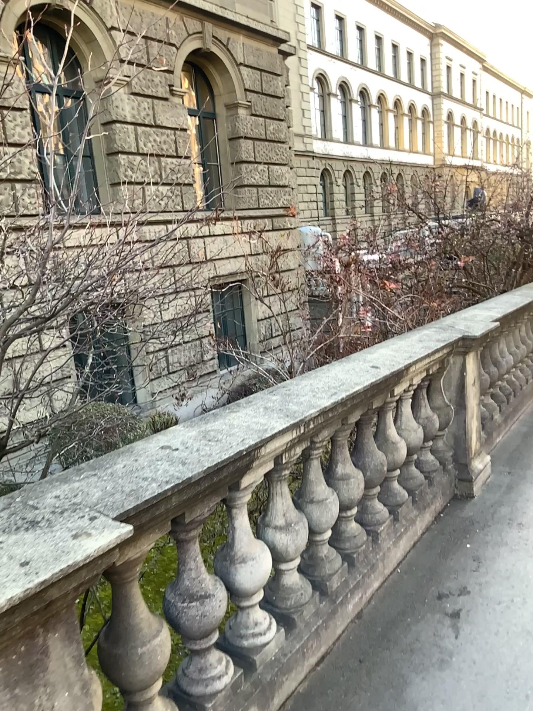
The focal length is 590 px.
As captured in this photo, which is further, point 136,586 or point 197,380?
point 197,380

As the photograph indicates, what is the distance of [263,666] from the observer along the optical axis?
2.06m

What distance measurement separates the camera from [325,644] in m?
2.33

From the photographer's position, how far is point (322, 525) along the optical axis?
2.46m

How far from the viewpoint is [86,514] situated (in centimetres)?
131

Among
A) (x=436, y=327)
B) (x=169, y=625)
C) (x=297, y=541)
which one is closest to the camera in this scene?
(x=169, y=625)

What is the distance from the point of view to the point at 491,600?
263 centimetres

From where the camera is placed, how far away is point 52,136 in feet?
5.86

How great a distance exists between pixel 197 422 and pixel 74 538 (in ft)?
2.55

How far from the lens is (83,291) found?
1.85 m

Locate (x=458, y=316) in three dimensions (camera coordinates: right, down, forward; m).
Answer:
(1.19, -0.19, 3.64)

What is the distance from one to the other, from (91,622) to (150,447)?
3.07ft

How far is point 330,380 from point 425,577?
118 cm

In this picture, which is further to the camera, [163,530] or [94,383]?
[94,383]

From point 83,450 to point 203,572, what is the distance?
1.80ft

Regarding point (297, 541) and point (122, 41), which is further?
point (297, 541)

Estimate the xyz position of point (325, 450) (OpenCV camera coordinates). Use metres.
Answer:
(0.24, 0.42, 2.42)

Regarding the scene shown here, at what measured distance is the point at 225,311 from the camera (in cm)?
456

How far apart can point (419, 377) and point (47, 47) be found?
7.92ft

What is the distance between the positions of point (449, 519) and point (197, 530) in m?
2.06

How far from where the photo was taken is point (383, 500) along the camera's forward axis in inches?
114

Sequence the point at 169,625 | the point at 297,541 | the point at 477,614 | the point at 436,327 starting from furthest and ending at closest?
1. the point at 436,327
2. the point at 477,614
3. the point at 297,541
4. the point at 169,625

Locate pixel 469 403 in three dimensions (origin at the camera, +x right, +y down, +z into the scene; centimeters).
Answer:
(128, 35, 371)
